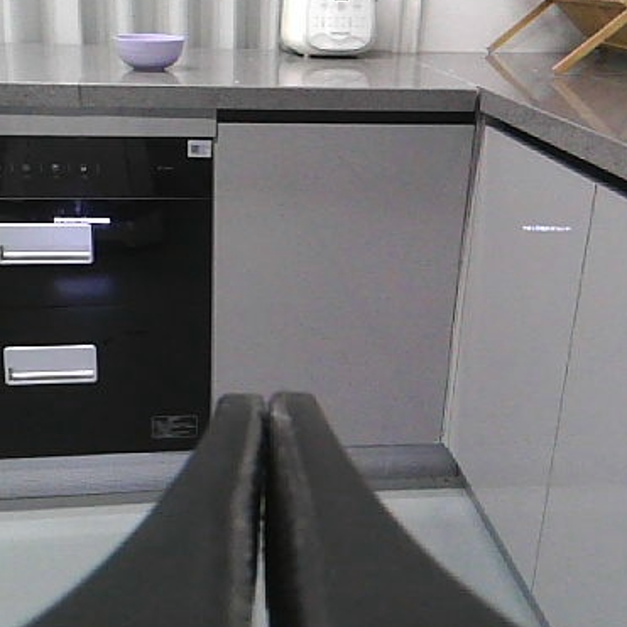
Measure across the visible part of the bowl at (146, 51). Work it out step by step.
Actual size ≈ 11.7 cm
Opposite edges: (117, 51), (181, 51)
Apparent size = 181 - 117 = 64 px
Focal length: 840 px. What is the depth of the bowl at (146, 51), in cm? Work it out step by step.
Depth = focal length * actual size / apparent size = 840 * 11.7 / 64 = 153.6 cm
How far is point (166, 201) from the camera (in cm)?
148.8
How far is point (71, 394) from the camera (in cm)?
159.6
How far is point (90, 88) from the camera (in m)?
1.393
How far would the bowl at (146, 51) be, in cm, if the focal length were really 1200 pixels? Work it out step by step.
Depth = focal length * actual size / apparent size = 1200 * 11.7 / 64 = 219.4 cm
